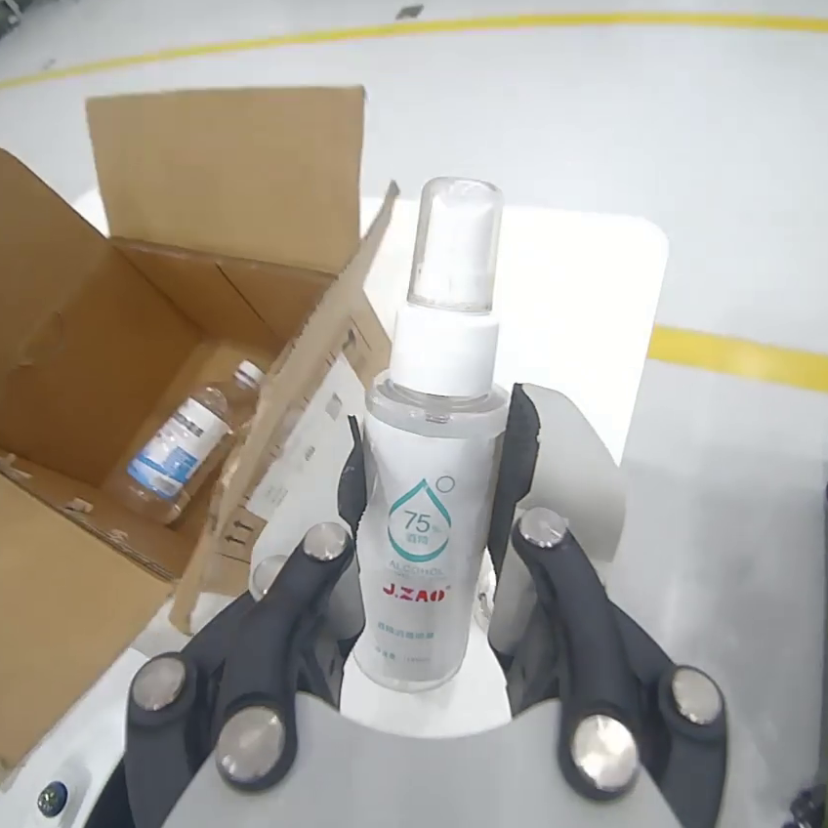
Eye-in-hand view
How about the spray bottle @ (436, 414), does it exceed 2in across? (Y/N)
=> N
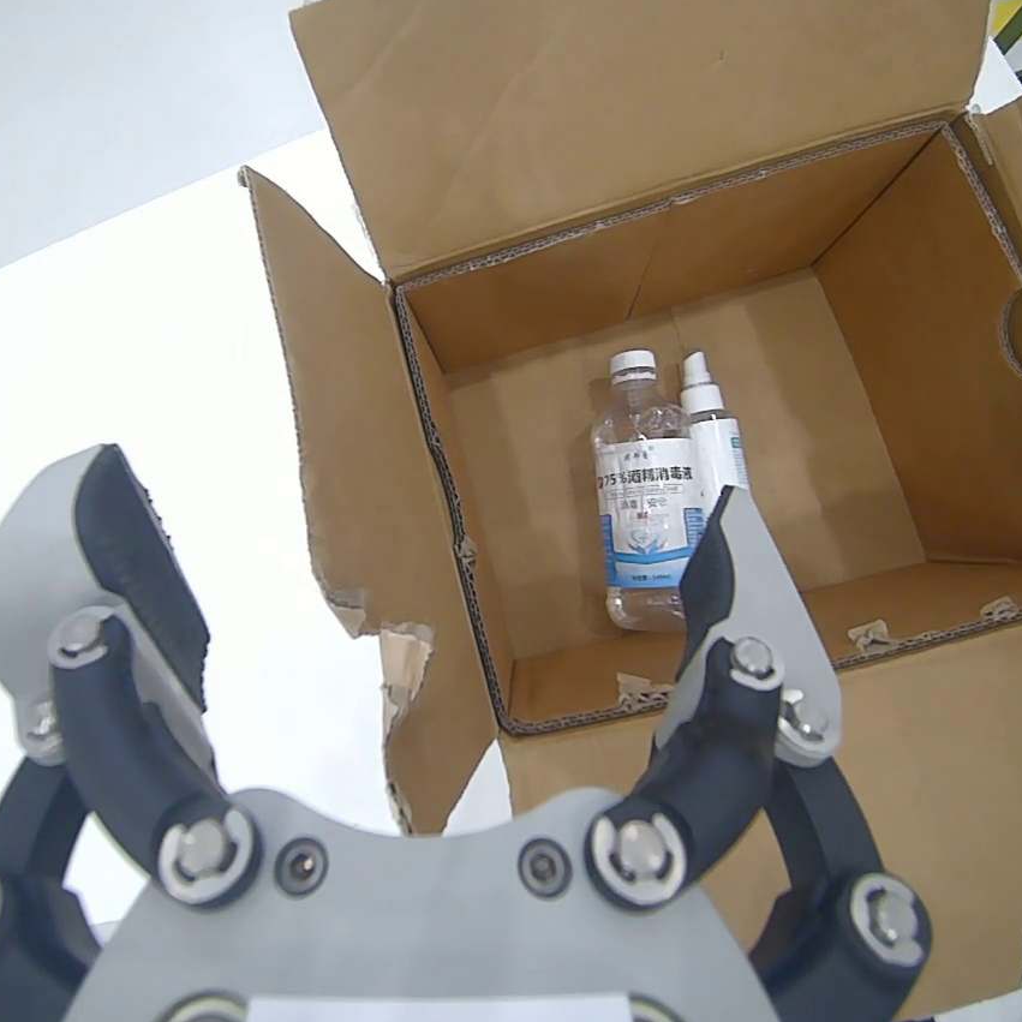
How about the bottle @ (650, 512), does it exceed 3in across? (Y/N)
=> N
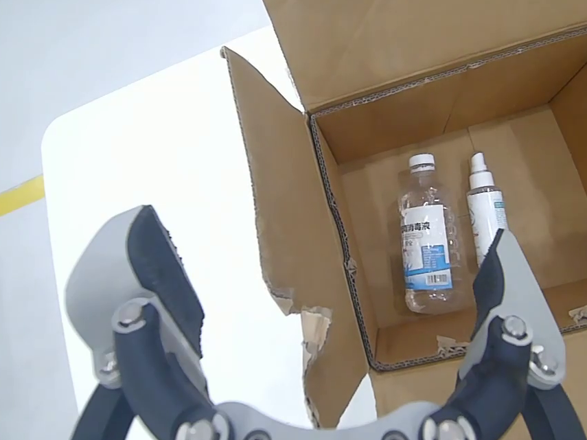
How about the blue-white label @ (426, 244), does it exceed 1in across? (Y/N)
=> Y
